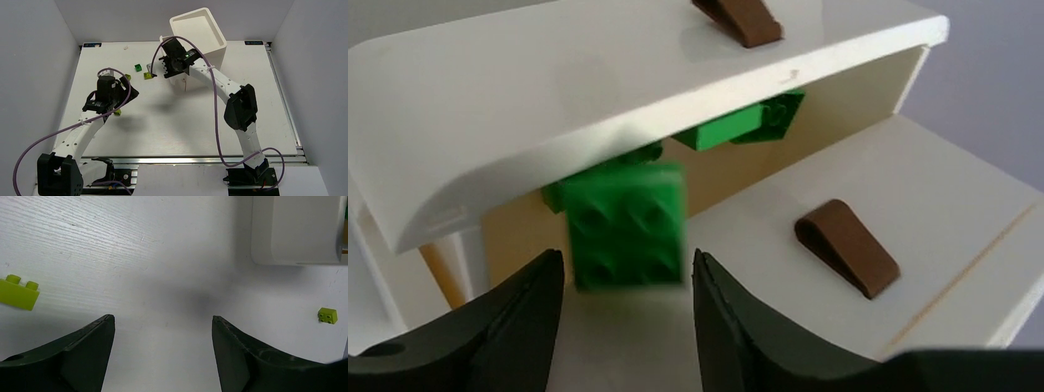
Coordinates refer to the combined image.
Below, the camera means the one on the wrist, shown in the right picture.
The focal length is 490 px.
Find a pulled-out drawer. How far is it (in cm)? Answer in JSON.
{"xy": [559, 72], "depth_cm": 14.5}
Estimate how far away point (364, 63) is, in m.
0.145
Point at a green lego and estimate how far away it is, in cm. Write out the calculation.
Pixel: (626, 227)
Endpoints: (621, 165), (631, 286)
Apparent size = √((631 - 621)² + (286 - 165)²) = 121 px
Real size ≈ 3.6 cm
Distance = focal length × real size / apparent size = 490 × 3.6 / 121 = 14.6 cm
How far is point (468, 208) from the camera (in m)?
0.117
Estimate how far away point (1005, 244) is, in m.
0.193
